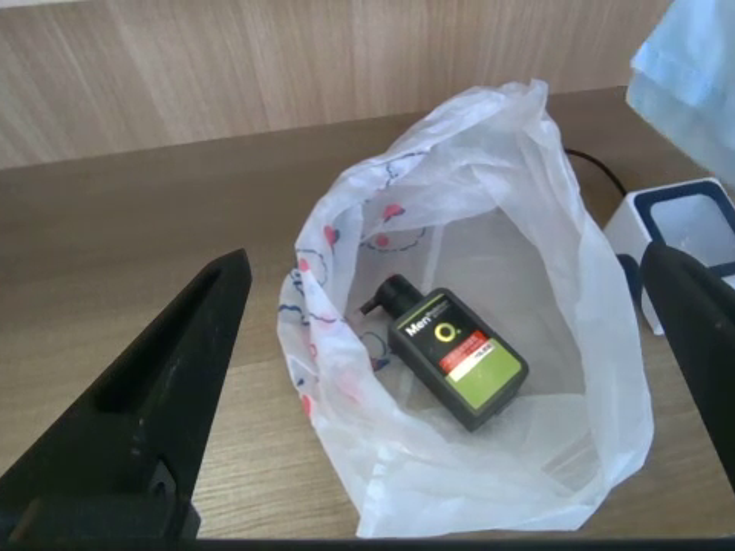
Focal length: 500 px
Q1. Can you estimate how far the dark pump bottle at 461,355 is from the surface at 530,178 in mm? A rough figure will do. Write numbers in words.
A1. One hundred fifty-six millimetres.

Q2. How far is the dark pump bottle at 461,355 from me, looking through this camera in mm? A rough figure will do. Write numbers in words.
A2. Three hundred sixty-two millimetres.

Q3. Is the surface at 107,228 in excess of 700 millimetres from the lens?
A3. No.

Q4. What's the camera depth reading for the surface at 506,358 in mm? A rough figure will do. Write numbers in words.
A4. Three hundred sixty millimetres.

